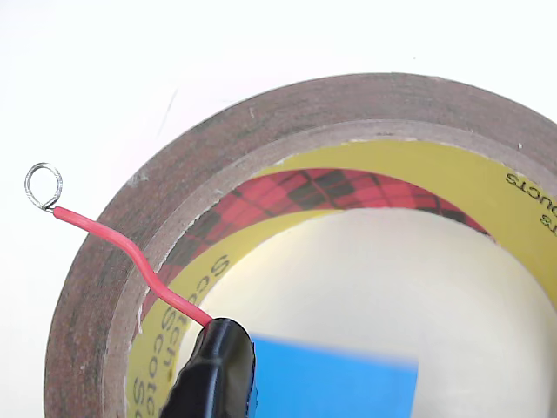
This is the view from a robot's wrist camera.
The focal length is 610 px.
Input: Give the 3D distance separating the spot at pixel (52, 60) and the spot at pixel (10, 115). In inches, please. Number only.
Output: 1.3
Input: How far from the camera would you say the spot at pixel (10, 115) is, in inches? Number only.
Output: 9.6
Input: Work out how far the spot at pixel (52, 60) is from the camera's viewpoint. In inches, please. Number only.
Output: 10.0
